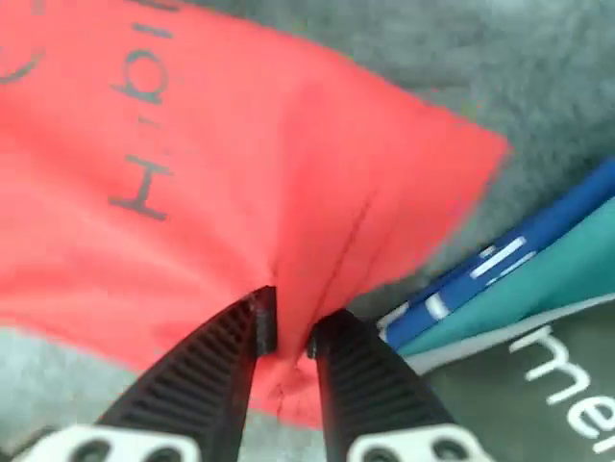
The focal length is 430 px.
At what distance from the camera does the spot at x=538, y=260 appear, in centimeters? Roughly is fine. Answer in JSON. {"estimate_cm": 14}
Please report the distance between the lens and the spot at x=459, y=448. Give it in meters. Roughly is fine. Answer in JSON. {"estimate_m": 0.08}
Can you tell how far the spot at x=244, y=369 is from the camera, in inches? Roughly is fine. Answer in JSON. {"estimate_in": 4}
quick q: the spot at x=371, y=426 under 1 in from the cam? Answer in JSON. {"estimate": false}
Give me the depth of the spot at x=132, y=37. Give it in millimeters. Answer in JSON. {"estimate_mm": 124}
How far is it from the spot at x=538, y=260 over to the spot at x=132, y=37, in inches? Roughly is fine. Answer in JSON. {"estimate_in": 5}
